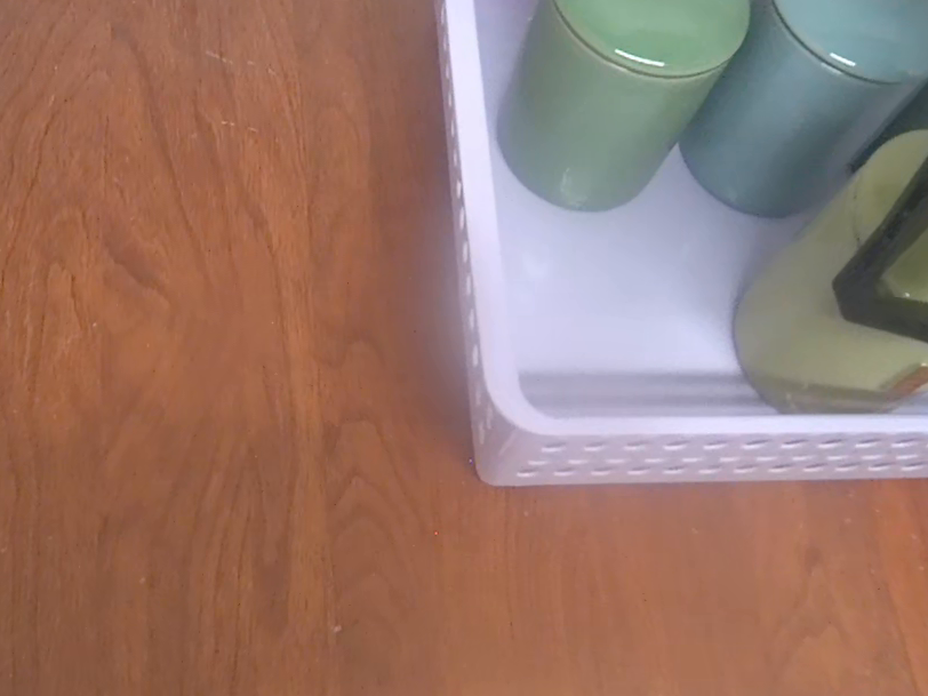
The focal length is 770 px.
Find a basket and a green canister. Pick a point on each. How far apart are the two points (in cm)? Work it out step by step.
Basket: at (642, 337), depth ≈ 33.8 cm
Green canister: at (642, 13), depth ≈ 27.8 cm
Difference in the image plane ≈ 10.5 cm
Depth difference = 33.8 − 27.8 = 6.0 cm
Distance = √(difference in the image plane² + depth difference²) = √(10.5² + 6.0²) = 12.1 cm
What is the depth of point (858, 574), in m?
0.318
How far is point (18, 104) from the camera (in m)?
0.333
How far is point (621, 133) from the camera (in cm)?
31.1
